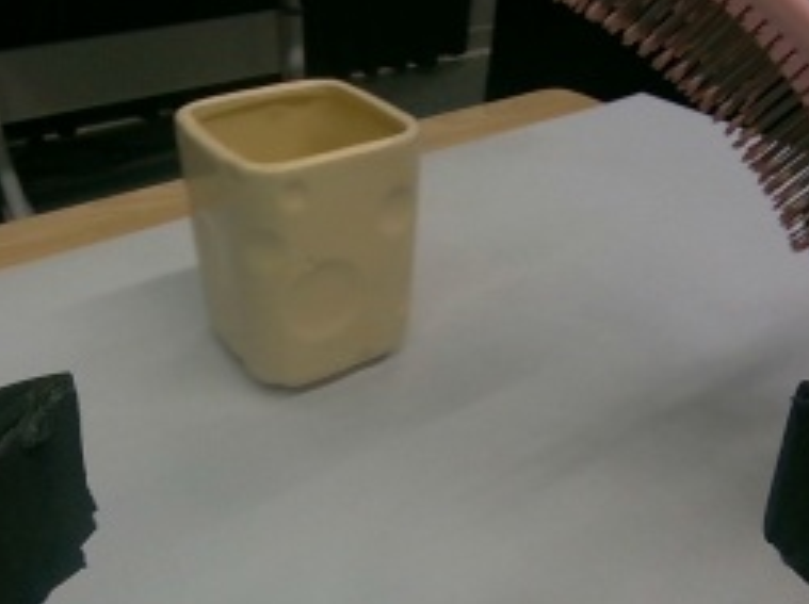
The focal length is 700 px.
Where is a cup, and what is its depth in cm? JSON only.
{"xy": [302, 225], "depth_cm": 26.0}
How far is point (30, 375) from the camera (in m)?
0.325
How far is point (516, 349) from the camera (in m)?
0.344
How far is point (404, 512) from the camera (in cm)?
26.8
